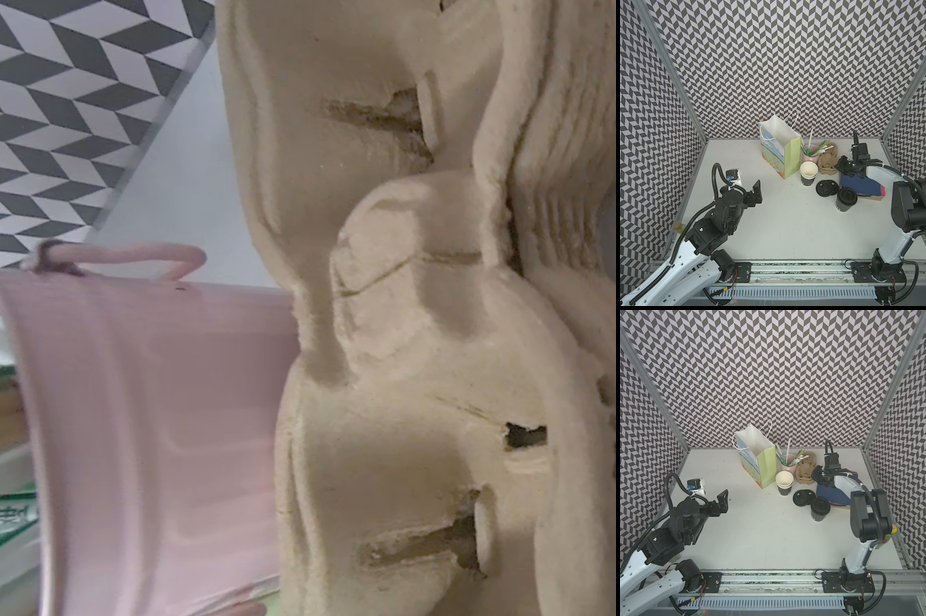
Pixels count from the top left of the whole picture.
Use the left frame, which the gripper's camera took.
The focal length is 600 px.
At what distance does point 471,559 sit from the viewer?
0.150m

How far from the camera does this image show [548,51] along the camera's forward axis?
0.106 metres

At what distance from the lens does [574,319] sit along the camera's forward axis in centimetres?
10.0

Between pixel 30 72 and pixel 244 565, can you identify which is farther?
pixel 30 72

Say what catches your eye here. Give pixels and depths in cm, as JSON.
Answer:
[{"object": "pulp carrier", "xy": [431, 384], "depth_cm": 13.3}]

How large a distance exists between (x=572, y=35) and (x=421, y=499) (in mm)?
104

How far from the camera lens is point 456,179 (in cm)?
12.3

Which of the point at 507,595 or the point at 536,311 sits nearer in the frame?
the point at 536,311

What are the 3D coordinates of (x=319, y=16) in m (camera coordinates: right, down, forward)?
(0.005, -0.071, 0.180)

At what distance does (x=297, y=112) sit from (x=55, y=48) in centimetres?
25.2

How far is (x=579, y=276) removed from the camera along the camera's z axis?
4.26 inches

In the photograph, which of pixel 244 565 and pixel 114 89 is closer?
pixel 244 565

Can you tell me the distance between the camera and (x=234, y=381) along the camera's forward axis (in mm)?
174

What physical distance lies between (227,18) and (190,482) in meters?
0.108

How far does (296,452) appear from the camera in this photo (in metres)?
0.148

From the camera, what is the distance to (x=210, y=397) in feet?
0.552

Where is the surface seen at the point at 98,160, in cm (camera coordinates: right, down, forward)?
(-11.3, -8.0, 46.5)

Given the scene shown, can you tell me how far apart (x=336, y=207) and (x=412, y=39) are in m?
0.049
